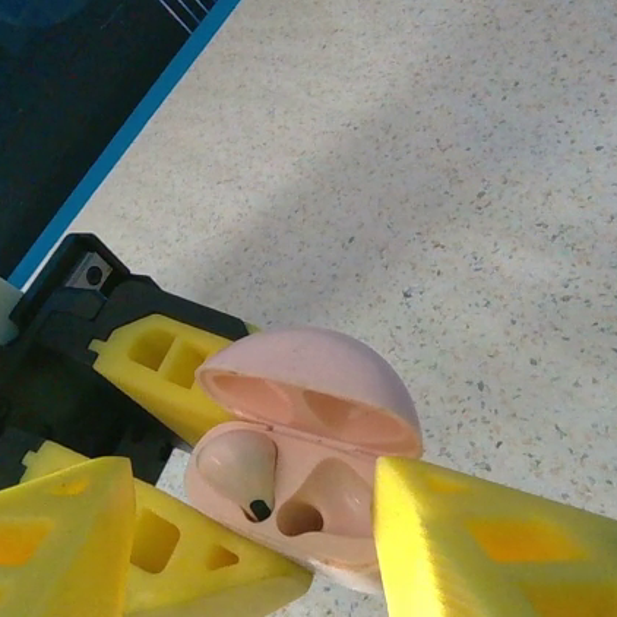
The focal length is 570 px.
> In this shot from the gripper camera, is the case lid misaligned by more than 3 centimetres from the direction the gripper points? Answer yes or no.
No
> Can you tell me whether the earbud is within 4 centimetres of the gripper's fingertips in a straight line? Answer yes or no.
Yes
